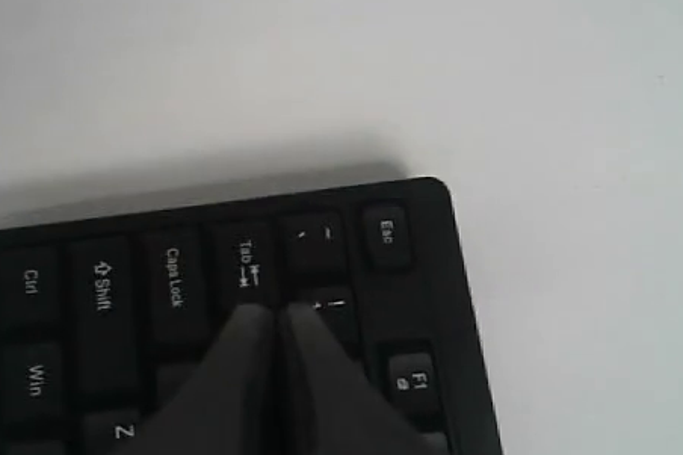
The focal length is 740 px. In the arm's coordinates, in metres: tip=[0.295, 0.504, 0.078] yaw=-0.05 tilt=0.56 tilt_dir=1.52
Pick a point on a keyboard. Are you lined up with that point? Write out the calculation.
Keyboard: at (77, 325)
Spot straight below the gripper: (263, 375)
Error right in the picture: about -0.049 m
Error up in the picture: about 0.013 m
Picture right, in the arm's axes = (cos(yaw), sin(yaw)) = (cos(-0.05), sin(-0.05)) = (0.999, -0.050)
Picture up, in the arm's axes = (-sin(yaw), cos(yaw)) = (0.050, 0.999)
Move = error right * picture right + error up * picture up = -0.049 * (0.999, -0.050) + 0.013 * (0.050, 0.999) = (-0.048, 0.015) m
Target = tip + move = (0.295, 0.504) + (-0.048, 0.015) = (0.247, 0.519) m
Distance to move = sqrt((-0.048)^2 + 0.015^2) = 0.050 m
Lined up (within 0.02 m)? 0.050 >= 0.02, so no
